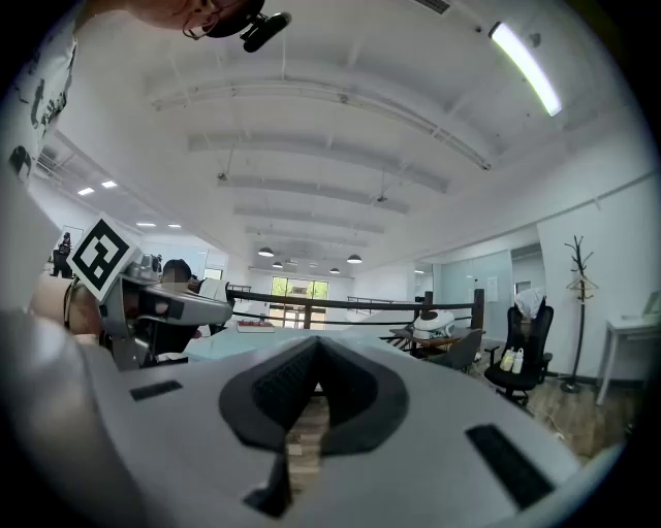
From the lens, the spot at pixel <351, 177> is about 347 centimetres away.
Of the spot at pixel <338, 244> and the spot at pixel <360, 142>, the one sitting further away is the spot at pixel <338, 244>.
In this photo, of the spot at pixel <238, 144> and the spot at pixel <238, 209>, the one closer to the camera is the spot at pixel <238, 144>.
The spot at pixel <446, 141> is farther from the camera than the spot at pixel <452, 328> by 47 centimetres.
